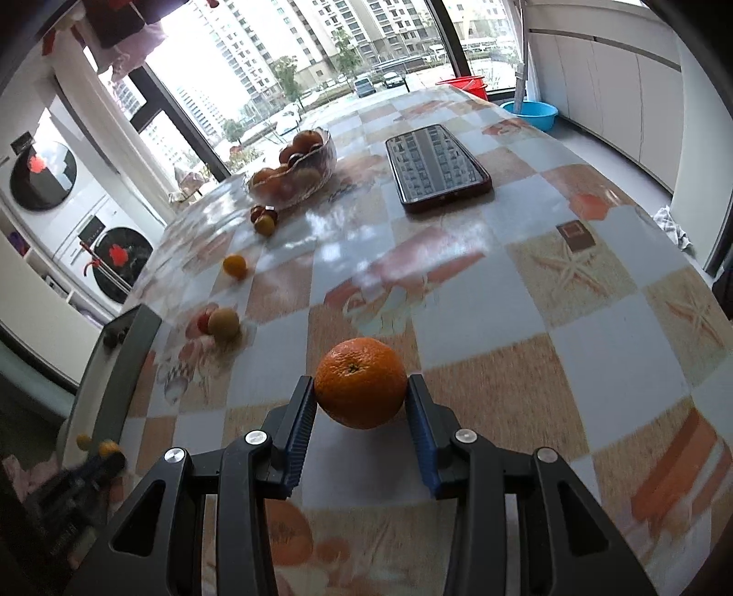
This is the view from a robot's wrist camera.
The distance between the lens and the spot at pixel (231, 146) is 231.5 centimetres.
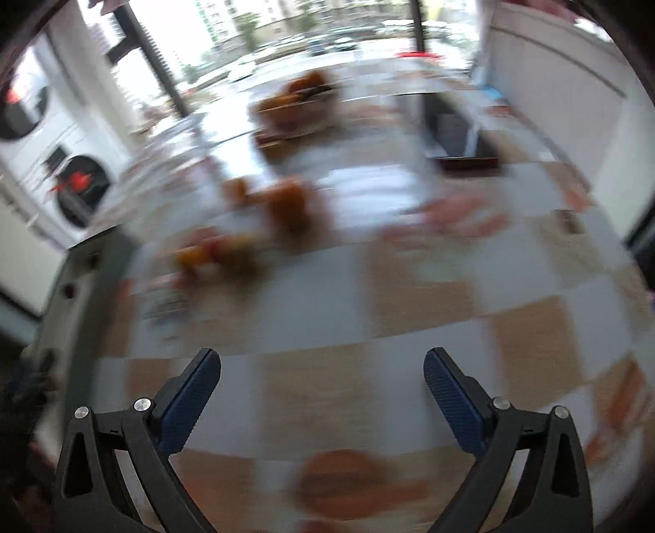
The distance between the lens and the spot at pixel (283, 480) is 9.9 centimetres.
